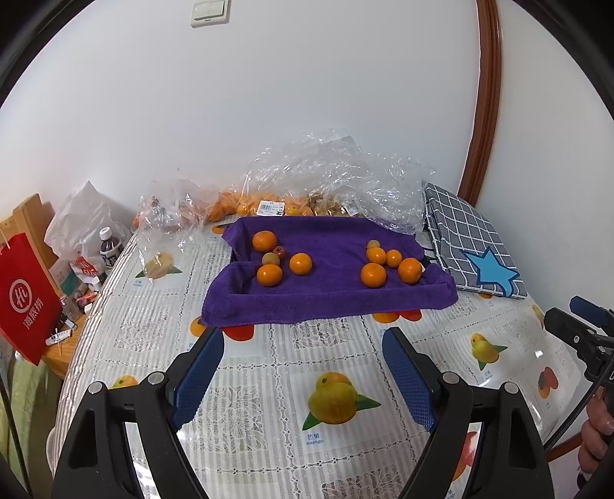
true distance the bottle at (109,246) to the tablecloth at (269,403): 46.5 centimetres
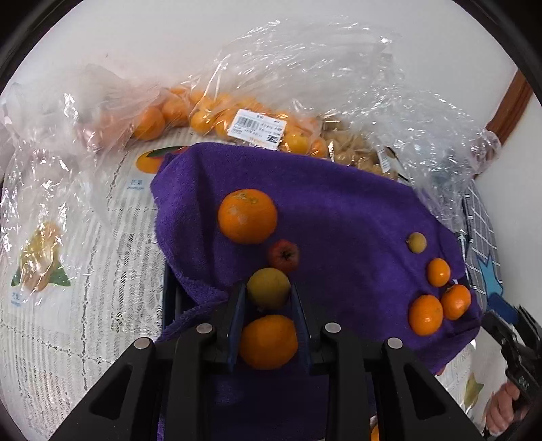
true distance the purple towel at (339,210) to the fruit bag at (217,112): 17.3 centimetres
